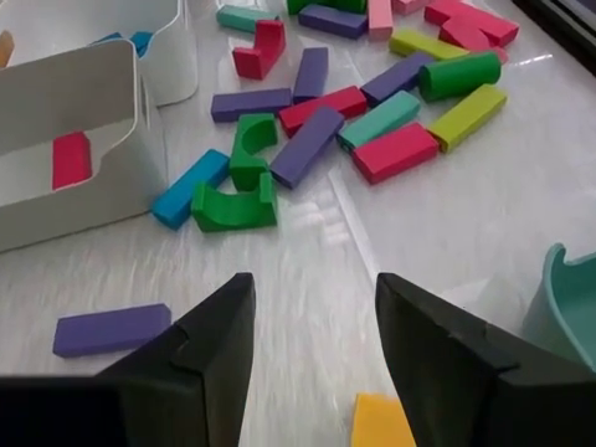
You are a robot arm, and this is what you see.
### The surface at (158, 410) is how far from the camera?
It's 44 millimeters away.

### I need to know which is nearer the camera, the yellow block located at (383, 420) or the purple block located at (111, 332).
The yellow block.

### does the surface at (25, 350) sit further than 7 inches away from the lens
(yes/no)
yes

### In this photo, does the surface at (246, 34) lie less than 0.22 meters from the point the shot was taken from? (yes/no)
no

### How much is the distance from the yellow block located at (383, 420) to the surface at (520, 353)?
I'd say 176 millimeters.

